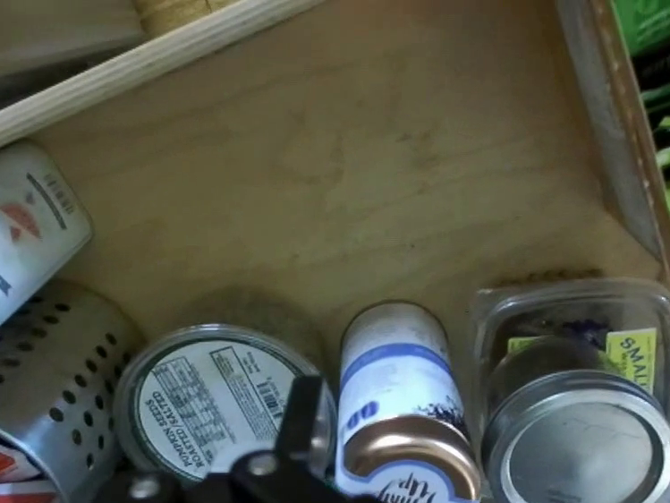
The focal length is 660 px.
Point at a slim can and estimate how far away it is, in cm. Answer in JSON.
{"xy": [390, 376], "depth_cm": 32.5}
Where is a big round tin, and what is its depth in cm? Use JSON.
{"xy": [212, 400], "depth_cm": 35.1}
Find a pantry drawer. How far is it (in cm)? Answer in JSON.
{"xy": [341, 153], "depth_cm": 36.2}
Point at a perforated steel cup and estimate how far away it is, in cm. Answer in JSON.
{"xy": [81, 386], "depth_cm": 33.0}
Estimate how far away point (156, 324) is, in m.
0.403
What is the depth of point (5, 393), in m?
0.291
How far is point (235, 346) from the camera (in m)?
0.337
